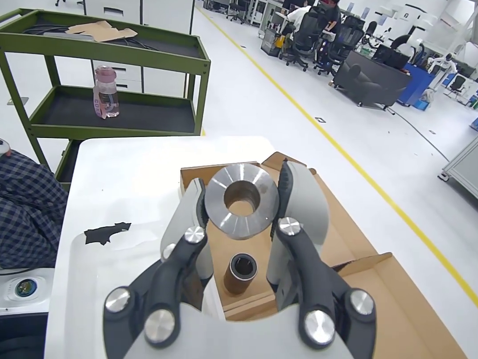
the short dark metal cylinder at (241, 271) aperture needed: 1.8 inches
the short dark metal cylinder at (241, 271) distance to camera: 15.2 inches
